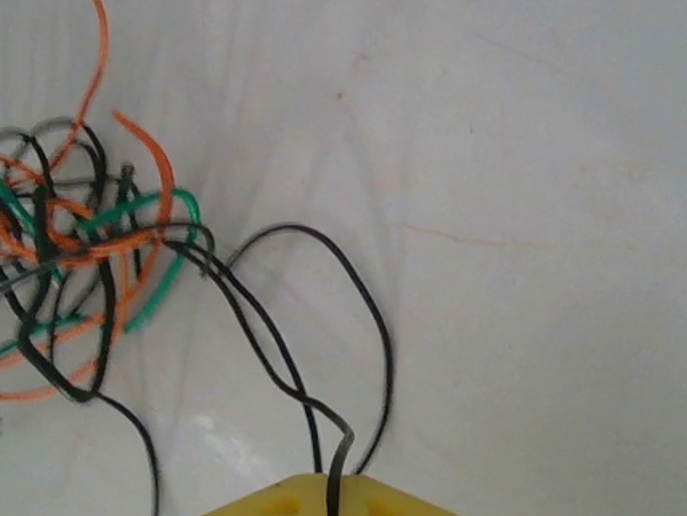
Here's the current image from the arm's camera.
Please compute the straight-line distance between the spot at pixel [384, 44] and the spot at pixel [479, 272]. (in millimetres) 63 millimetres
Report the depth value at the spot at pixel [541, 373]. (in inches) 5.4 inches
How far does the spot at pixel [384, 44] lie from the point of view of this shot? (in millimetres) 161 millimetres
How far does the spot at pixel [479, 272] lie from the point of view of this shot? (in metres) 0.146 metres
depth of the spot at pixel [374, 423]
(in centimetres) 15.0 centimetres
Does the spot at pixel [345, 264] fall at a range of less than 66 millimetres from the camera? no
